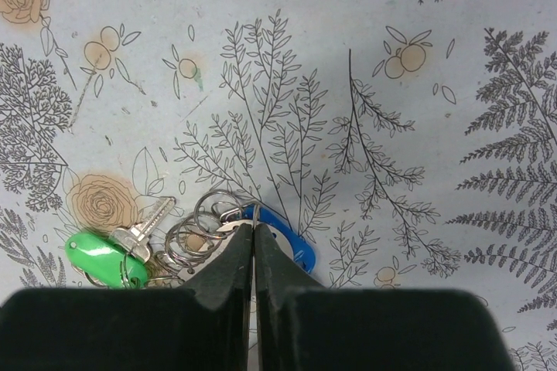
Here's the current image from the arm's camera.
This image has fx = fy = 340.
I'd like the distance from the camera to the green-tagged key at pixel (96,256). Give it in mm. Its depth is about 181 millimetres.
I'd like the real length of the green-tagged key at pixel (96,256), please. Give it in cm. Somewhere around 4.8 centimetres.
